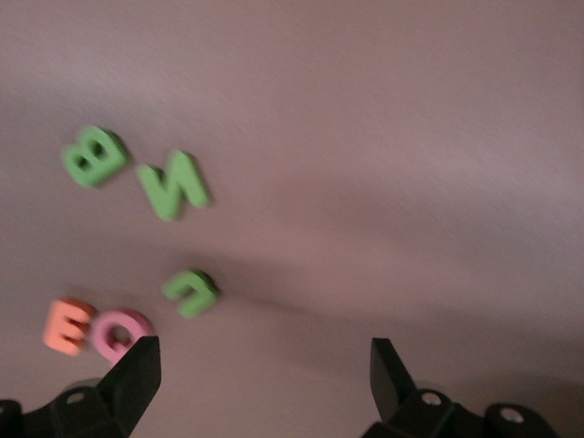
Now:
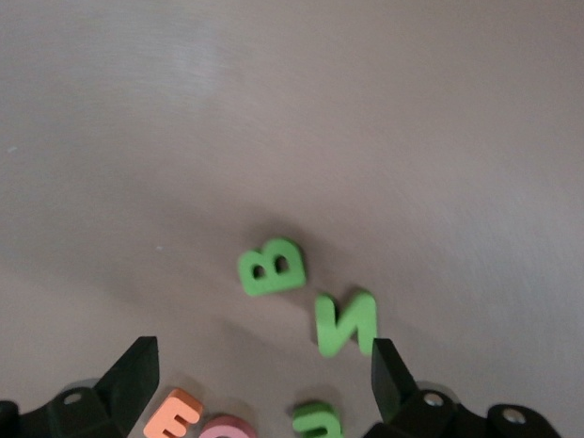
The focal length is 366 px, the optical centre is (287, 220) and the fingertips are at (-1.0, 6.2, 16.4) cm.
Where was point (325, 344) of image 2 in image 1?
[161, 208]
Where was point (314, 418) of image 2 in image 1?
[180, 281]
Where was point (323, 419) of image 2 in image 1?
[186, 279]
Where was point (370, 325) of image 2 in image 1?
[191, 180]
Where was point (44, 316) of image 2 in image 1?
out of view
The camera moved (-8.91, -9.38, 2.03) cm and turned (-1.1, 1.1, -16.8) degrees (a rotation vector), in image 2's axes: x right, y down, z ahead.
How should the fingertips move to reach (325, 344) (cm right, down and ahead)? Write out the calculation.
Same point in image 1: (161, 208)
Lens distortion: small
With the camera's turn undone = (161, 208) rotated by (1.1, -1.1, 16.8) degrees = (163, 164)
Disparity in y = 164 - 344 = -180 px
Pixels from centre = 164 - 220 = -56 px
Depth = (focal length * move down - pixels from centre * move ahead) / disparity = (366 * (-9.38) - (-56) * 2.03) / (-180) = (-3433.08 - (-113.68)) / (-180) = -3319.4 / (-180) = 18.4 cm
Right of the camera = (x - centre x) * depth / focal length = (325 - 287) * 18.4 / 366 = 1.9 cm
Down from the camera = (y - centre y) * depth / focal length = (344 - 220) * 18.4 / 366 = 6.2 cm
From the fingertips = (right, down, depth) - fingertips = (1.9, 6.2, 18.4) - (-1.0, 6.2, 16.4) = (2.9, 0.0, 2.0) cm
Would the fingertips close on that exact spot? no
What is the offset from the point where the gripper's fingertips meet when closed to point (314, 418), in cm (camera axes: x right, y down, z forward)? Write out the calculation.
Same point in image 1: (180, 281)
Lens distortion: small
With the camera's turn undone = (180, 281) rotated by (1.1, -1.1, 16.8) degrees = (161, 240)
Disparity in y = 240 - 418 = -178 px
Pixels from centre = 240 - 220 = 20 px
Depth = (focal length * move down - pixels from centre * move ahead) / disparity = (366 * (-9.38) - 20 * 2.03) / (-178) = (-3433.08 - 40.6) / (-178) = -3473.68 / (-178) = 19.5 cm
Right of the camera = (x - centre x) * depth / focal length = (314 - 287) * 19.5 / 366 = 1.4 cm
Down from the camera = (y - centre y) * depth / focal length = (418 - 220) * 19.5 / 366 = 10.5 cm
From the fingertips = (right, down, depth) - fingertips = (1.4, 10.5, 19.5) - (-1.0, 6.2, 16.4) = (2.4, 4.3, 3.1) cm
Would the fingertips close on that exact spot? no
